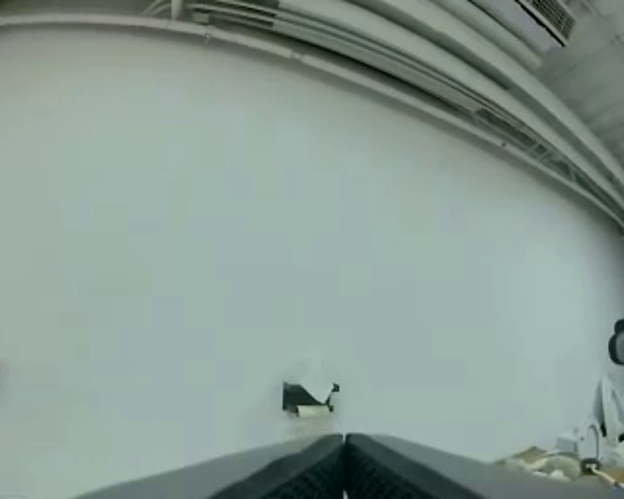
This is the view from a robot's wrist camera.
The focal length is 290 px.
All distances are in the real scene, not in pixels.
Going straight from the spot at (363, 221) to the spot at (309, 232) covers 9 in.
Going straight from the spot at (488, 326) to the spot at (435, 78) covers 50 in.
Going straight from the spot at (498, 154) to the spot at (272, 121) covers 55 in.
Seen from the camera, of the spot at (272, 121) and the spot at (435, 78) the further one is the spot at (435, 78).
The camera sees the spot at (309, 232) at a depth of 42 in.
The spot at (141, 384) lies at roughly 30 in from the camera.
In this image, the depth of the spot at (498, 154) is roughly 64 in.
